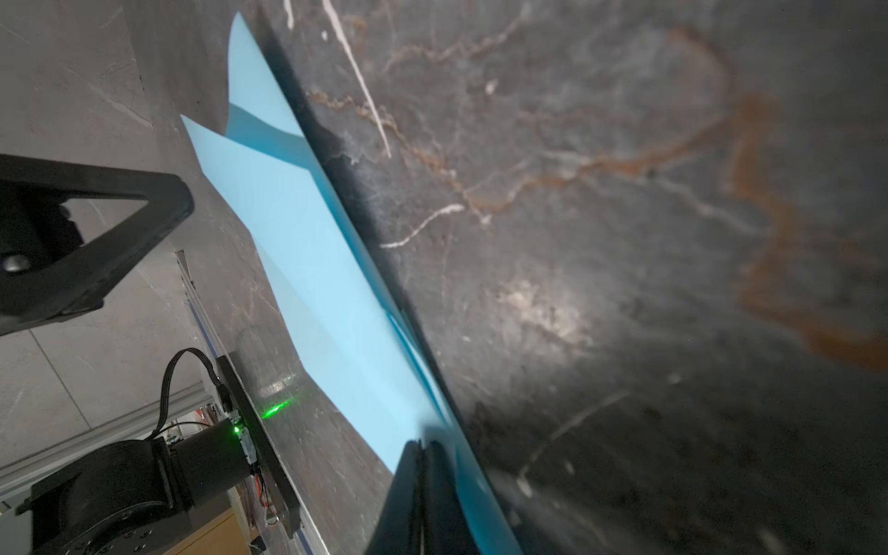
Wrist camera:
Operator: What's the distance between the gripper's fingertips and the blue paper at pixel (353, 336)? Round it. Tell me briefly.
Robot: Around 4 cm to the blue paper.
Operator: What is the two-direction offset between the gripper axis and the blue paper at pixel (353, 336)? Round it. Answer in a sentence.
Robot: Move 2 cm left and 2 cm up.
